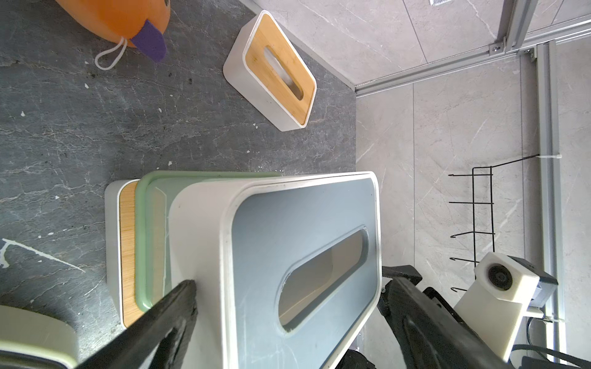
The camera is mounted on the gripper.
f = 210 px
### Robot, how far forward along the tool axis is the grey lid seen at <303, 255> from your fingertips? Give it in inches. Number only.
1.2

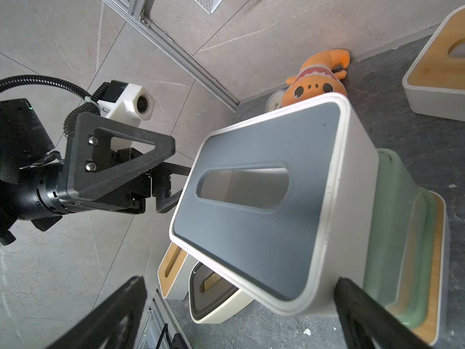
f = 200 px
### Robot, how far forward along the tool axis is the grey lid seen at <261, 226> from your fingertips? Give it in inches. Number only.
1.3

